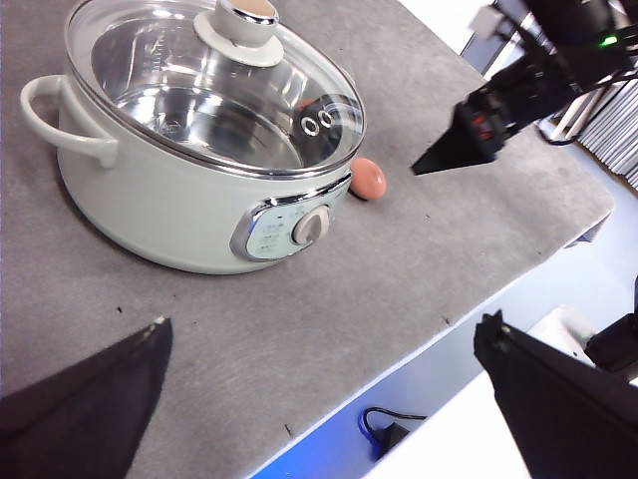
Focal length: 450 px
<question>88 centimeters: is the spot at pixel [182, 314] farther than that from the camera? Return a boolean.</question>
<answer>false</answer>
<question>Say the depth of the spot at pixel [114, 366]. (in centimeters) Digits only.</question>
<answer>10.0</answer>
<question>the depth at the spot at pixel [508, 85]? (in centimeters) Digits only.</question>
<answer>43.0</answer>
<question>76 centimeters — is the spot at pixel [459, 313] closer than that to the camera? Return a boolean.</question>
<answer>true</answer>
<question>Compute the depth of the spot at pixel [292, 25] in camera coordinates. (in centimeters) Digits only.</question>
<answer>81.5</answer>
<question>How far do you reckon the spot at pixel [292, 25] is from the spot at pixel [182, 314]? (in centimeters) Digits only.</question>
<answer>63.0</answer>
